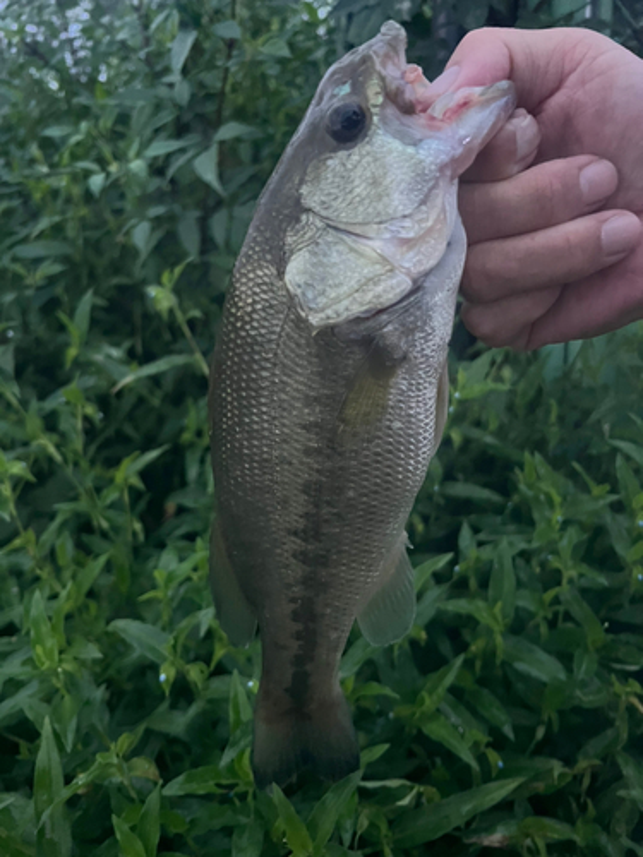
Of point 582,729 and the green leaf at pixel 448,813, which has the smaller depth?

the green leaf at pixel 448,813

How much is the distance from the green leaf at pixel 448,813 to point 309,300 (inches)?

9.2 in

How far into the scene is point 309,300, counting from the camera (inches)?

13.0 in

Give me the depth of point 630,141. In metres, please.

0.384 m

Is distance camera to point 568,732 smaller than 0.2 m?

no

